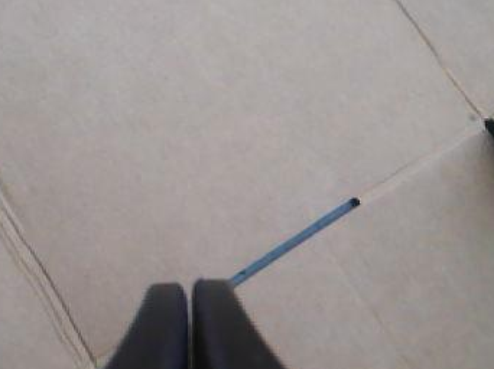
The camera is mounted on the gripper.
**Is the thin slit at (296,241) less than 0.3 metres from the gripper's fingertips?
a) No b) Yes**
b) Yes

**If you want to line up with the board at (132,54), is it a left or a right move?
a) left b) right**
a) left

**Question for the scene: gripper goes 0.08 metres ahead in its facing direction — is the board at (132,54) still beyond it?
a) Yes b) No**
a) Yes

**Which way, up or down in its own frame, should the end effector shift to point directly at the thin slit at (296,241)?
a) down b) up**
a) down

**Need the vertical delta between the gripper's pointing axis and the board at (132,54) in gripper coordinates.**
up by 0.007 metres

